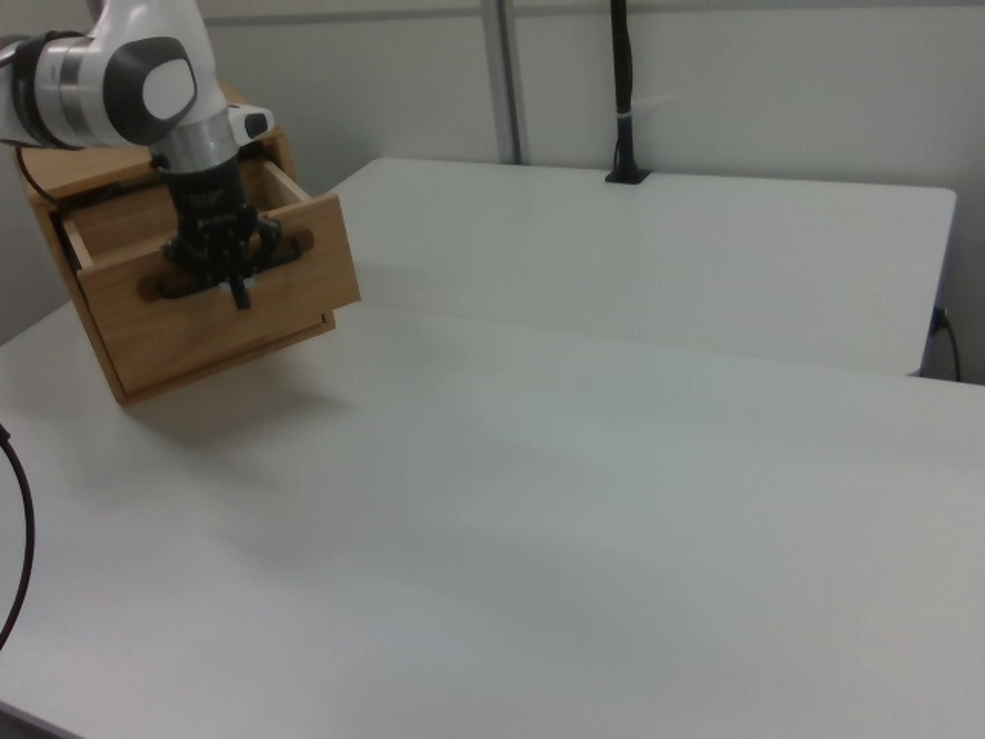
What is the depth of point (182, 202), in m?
0.969
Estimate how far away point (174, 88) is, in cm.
84.6
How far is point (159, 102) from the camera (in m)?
0.831
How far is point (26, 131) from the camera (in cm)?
84.4
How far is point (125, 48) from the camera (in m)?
0.810
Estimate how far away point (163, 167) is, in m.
0.940
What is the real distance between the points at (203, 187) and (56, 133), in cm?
15.4
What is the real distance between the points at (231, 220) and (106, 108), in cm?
22.1
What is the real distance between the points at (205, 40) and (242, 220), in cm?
19.0
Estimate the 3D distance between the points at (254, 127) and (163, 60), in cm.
16.1
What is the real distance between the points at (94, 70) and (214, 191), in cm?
18.7
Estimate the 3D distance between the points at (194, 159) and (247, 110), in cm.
8.8
